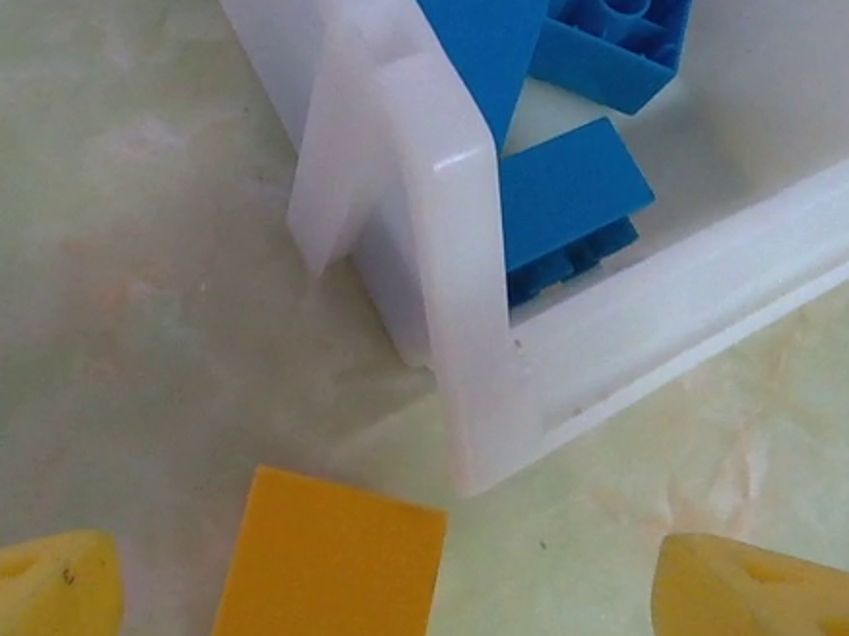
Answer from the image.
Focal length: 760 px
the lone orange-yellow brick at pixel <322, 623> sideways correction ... 1 centimeter to the left
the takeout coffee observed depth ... not in this picture
